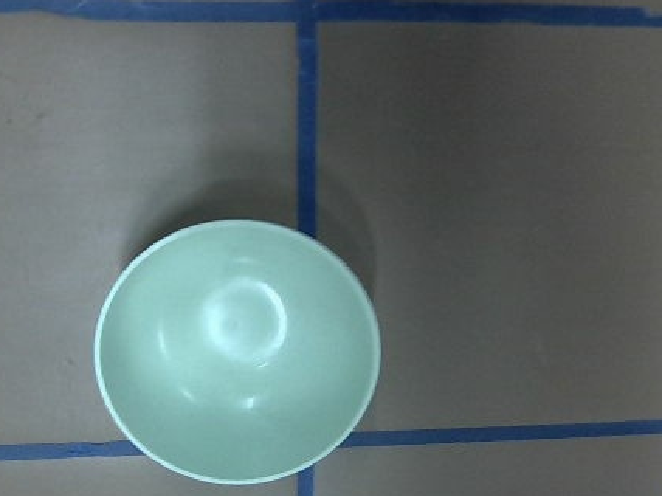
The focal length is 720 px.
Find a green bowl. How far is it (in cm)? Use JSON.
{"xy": [237, 347], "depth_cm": 39.5}
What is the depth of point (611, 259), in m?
0.410
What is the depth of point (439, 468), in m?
0.439
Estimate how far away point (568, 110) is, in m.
0.382
